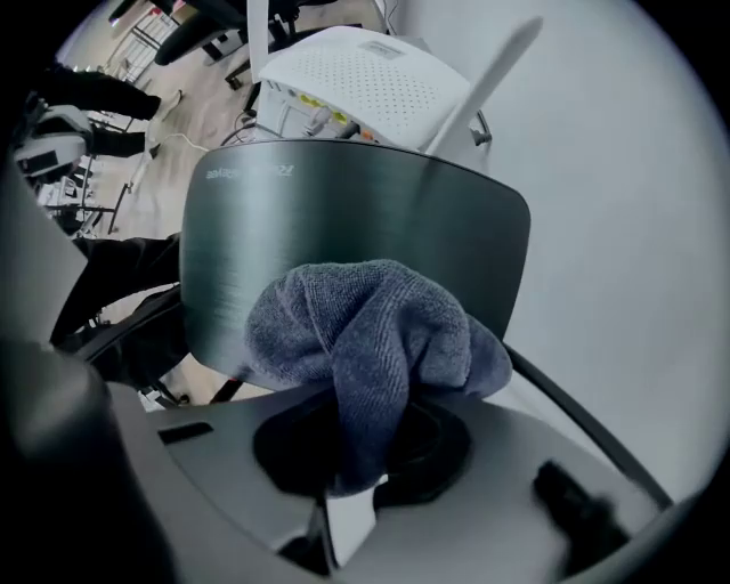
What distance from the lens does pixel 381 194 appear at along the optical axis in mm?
87

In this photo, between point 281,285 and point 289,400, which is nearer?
point 289,400

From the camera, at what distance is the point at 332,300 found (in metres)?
0.08

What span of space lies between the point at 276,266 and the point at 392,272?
0.220ft

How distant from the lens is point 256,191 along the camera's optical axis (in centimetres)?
8.6

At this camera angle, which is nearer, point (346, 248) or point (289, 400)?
point (289, 400)

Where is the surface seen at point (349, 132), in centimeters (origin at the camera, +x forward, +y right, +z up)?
(10.5, -1.4, 12.1)

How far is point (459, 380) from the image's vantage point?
2.95 inches

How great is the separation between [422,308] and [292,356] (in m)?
0.08

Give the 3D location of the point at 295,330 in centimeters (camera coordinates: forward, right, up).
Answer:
(8.9, -3.9, -2.2)

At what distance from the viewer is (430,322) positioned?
76mm

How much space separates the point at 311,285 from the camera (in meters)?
0.08

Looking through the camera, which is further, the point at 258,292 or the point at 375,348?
the point at 258,292

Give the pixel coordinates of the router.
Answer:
(367,87)

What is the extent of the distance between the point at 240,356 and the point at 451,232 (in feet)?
0.54

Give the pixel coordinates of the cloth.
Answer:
(378, 325)

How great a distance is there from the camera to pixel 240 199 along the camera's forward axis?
0.09 metres

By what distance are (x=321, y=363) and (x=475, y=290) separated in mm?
100

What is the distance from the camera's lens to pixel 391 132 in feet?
0.31
